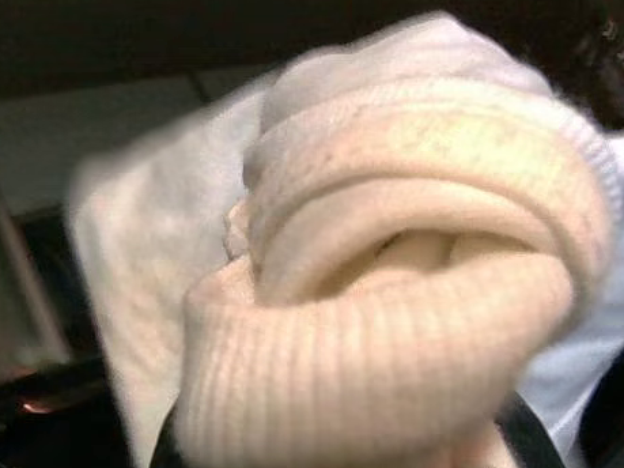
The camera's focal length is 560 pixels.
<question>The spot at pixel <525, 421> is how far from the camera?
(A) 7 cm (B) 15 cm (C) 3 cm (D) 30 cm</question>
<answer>(A) 7 cm</answer>
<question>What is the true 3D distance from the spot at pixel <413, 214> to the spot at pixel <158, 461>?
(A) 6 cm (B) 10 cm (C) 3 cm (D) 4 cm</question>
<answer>(D) 4 cm</answer>
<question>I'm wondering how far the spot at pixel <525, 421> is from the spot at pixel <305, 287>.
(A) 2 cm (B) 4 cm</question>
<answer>(B) 4 cm</answer>
